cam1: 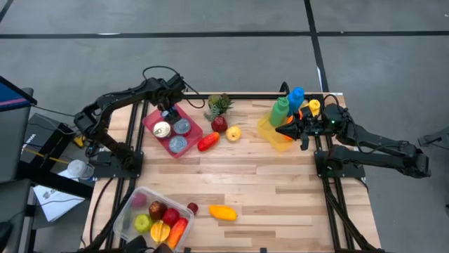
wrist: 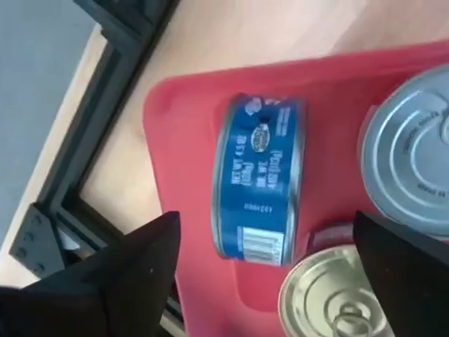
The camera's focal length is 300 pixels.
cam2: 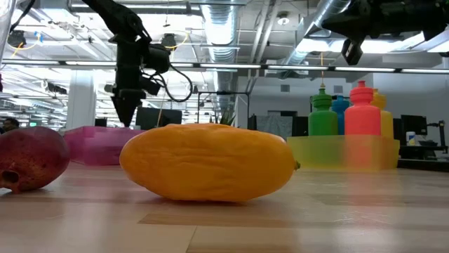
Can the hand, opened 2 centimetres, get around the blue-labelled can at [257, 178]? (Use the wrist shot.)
No

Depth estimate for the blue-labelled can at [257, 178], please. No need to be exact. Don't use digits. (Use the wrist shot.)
Thirteen centimetres

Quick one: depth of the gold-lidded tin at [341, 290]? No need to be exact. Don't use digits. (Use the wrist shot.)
Seventeen centimetres

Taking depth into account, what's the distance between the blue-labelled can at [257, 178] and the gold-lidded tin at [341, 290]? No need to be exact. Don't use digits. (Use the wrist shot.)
Nine centimetres

